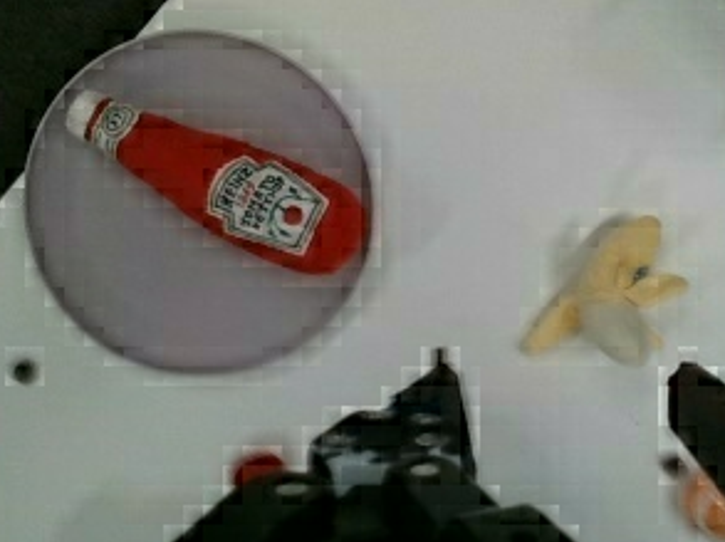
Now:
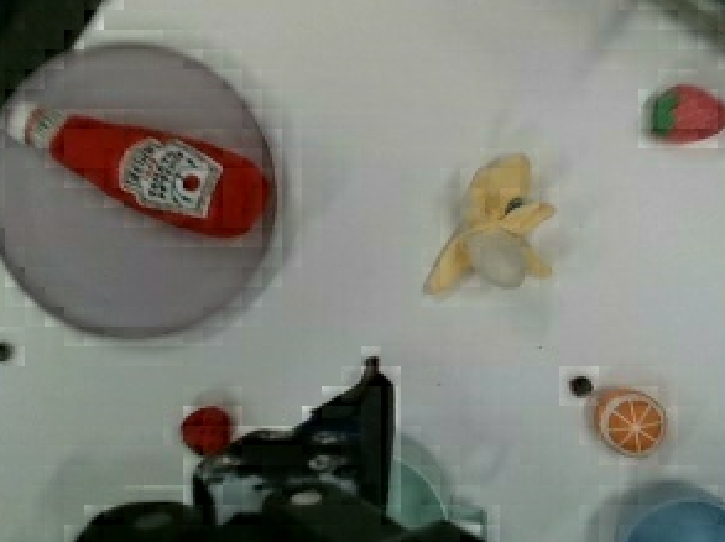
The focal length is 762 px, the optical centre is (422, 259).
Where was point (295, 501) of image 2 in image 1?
on the gripper
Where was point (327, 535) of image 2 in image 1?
on the gripper
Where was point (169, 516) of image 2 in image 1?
on the gripper
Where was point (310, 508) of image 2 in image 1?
on the gripper
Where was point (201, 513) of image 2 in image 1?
on the gripper
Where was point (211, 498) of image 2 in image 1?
on the gripper
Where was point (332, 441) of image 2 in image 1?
on the gripper
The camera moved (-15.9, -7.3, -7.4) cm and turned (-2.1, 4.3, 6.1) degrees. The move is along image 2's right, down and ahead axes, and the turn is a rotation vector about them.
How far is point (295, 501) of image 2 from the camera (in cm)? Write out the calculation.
In image 1: it moves with the camera, so can't triangulate
Estimated depth ≈ 10.1 cm
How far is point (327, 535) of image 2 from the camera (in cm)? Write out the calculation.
In image 1: it moves with the camera, so can't triangulate
Estimated depth ≈ 9.3 cm
